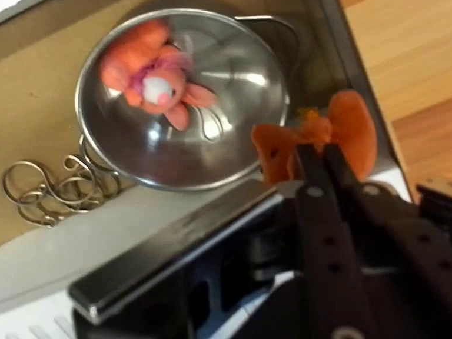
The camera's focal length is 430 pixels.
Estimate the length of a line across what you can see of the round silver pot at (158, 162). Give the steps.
True span ≈ 12.1 cm
Opposite edges: (75, 99), (289, 99)
Span in pixels = 289 - 75 = 214 px
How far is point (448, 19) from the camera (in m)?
0.183
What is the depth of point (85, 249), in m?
0.286
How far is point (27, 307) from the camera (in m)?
0.256
